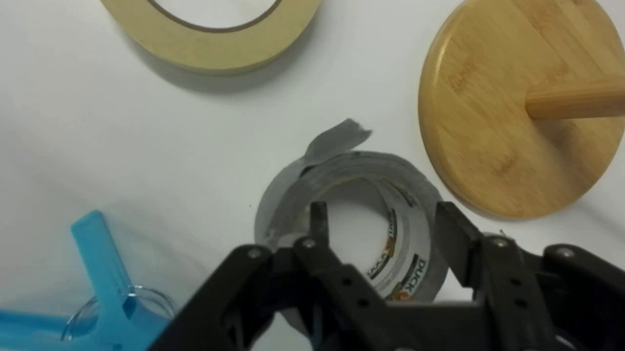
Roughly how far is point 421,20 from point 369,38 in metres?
0.038

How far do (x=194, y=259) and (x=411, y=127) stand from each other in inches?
6.30

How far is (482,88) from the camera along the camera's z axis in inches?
9.09

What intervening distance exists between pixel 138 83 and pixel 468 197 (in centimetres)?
21.5

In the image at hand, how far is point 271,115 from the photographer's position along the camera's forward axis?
0.214m

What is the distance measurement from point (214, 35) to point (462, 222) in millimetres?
144

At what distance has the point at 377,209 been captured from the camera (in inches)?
9.36

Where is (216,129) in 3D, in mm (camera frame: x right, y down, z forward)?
(-56, -27, 207)

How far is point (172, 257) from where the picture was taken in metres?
0.209

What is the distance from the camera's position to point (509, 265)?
0.340 ft

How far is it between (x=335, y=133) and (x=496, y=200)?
0.400 ft

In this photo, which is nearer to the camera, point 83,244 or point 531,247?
point 83,244

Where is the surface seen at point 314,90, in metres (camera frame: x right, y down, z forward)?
(0.000, -0.052, 0.218)

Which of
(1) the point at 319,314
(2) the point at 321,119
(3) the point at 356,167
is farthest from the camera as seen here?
(2) the point at 321,119

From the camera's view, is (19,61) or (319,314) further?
(19,61)

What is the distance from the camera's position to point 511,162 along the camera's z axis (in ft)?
0.795

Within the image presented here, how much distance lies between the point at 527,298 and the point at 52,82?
8.89 inches

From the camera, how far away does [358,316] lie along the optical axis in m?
0.083

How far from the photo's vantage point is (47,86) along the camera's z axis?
18.5 centimetres

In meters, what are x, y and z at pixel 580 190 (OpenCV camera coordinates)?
(0.194, 0.010, 0.260)

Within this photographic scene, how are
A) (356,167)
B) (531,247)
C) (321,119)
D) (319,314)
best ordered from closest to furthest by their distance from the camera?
(319,314) < (356,167) < (321,119) < (531,247)

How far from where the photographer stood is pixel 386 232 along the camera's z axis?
0.242 meters

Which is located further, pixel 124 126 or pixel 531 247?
pixel 531 247
